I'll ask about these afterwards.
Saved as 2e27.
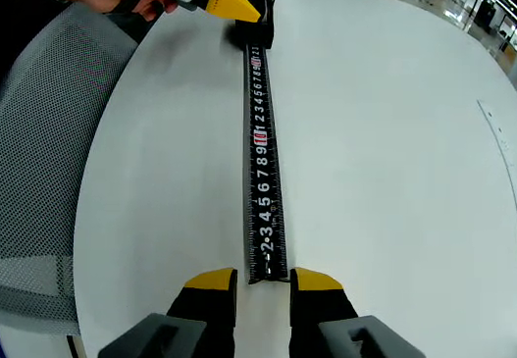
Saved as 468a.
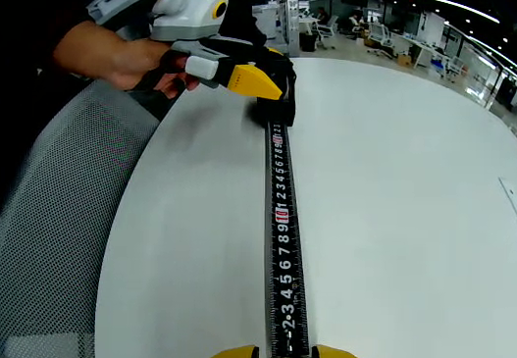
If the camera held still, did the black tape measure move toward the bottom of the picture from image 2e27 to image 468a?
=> yes
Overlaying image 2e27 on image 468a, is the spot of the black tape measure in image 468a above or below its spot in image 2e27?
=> below
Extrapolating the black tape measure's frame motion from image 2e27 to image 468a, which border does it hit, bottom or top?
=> bottom
